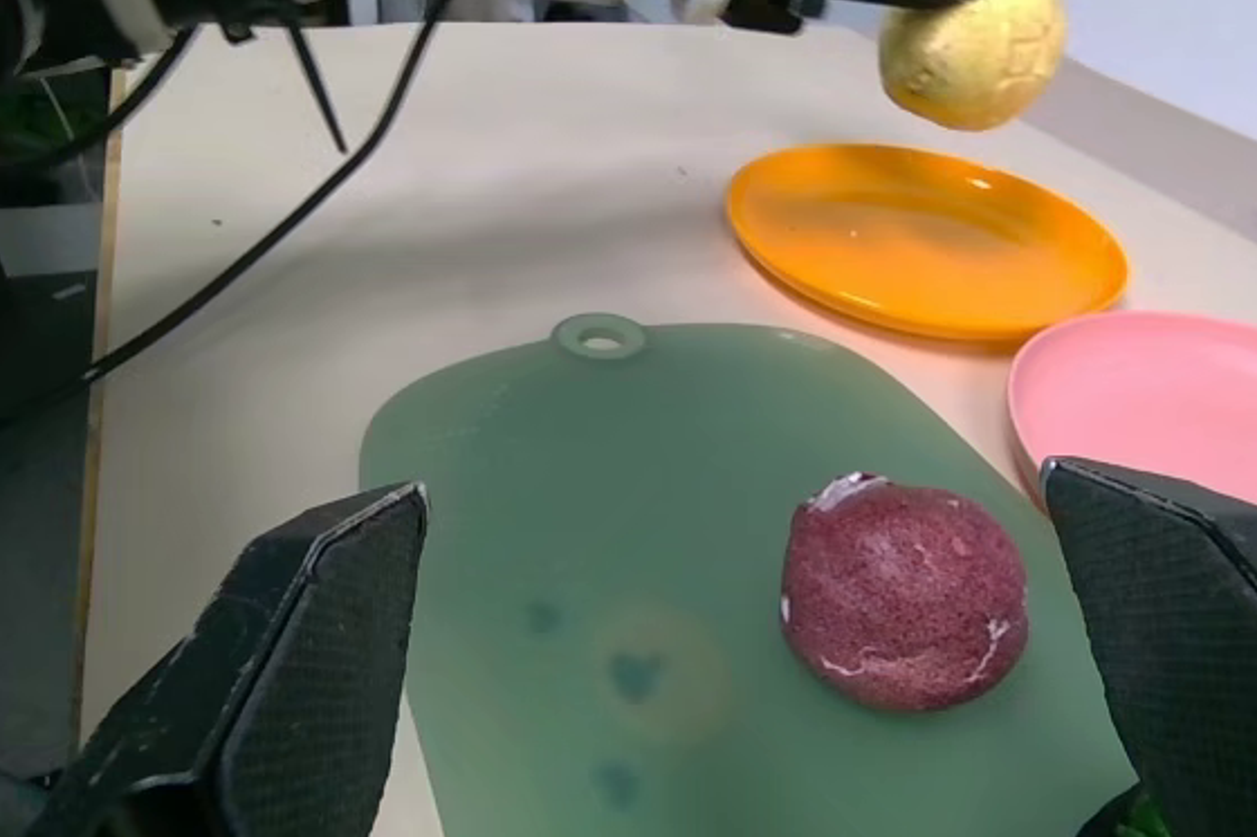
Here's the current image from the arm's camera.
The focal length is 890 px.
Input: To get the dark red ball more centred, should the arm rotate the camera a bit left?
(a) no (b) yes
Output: (a)
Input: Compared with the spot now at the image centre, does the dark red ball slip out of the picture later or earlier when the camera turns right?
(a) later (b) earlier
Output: (a)
